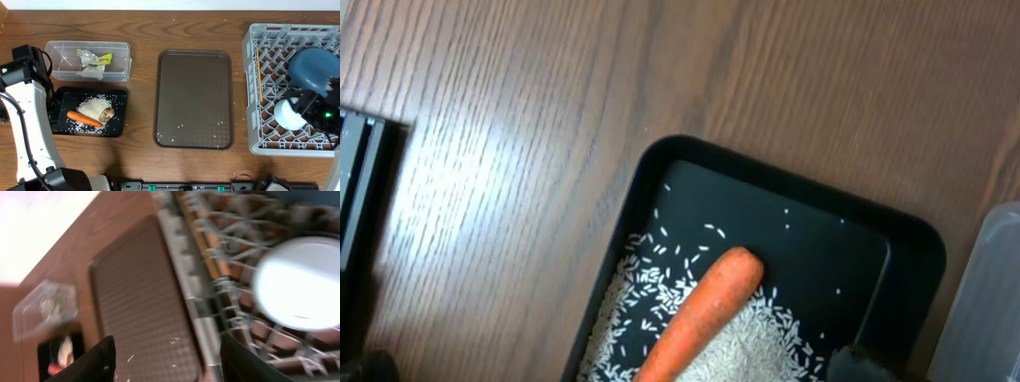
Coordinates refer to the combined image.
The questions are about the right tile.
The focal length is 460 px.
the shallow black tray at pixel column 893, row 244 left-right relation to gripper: Right
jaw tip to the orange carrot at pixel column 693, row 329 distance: 0.199 m
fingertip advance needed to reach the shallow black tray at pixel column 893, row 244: 0.185 m
